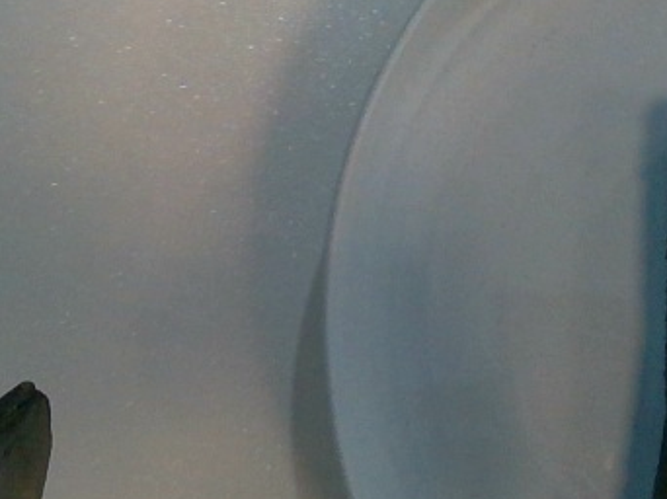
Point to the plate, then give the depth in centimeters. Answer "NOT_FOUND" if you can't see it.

(511, 225), 15.9 centimeters

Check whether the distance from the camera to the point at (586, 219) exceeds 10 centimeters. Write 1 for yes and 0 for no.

1

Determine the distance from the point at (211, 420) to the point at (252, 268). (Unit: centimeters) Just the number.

3.1

